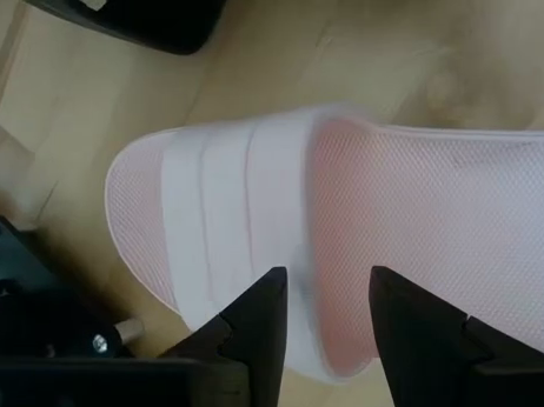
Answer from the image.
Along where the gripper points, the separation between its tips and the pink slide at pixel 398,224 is 40 mm.
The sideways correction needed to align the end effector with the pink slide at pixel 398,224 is 34 mm to the right.
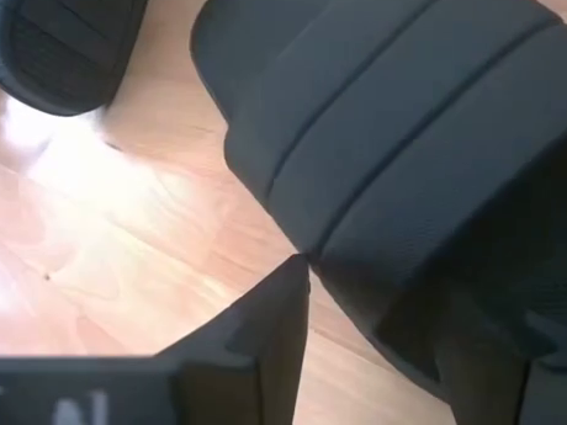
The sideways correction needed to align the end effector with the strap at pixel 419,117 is 10 mm to the right.
